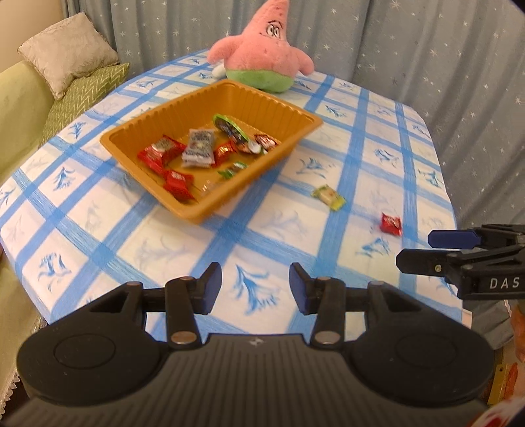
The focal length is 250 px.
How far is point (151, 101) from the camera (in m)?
0.478
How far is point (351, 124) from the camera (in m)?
0.483
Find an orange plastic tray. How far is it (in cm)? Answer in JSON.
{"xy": [279, 102], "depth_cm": 38.5}
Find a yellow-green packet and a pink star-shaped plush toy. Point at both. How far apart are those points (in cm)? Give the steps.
Yellow-green packet: pixel (328, 197), depth ≈ 32.7 cm
Pink star-shaped plush toy: pixel (262, 56), depth ≈ 43.4 cm
Gap across the image ≈ 30.9 cm
Depth gap = 43.4 - 32.7 = 10.7 cm
Straight-line distance = sqrt(gap across the image^2 + depth gap^2) = sqrt(30.9^2 + 10.7^2) = 32.7 cm
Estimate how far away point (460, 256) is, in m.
0.118
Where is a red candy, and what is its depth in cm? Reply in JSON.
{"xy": [391, 224], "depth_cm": 29.8}
